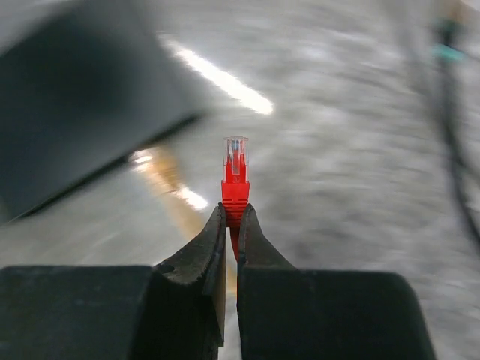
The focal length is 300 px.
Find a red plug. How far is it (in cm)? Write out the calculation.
Position in the image: (235, 185)
Endpoints: (222, 198), (247, 198)
Apparent span = 247 − 222 = 25 px
Actual span ≈ 1.2 cm
Distance = focal length × actual span / apparent span = 300 × 1.2 / 25 = 14.4 cm
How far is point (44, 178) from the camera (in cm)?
18.2
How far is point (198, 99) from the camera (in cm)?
19.3
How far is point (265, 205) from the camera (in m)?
0.195
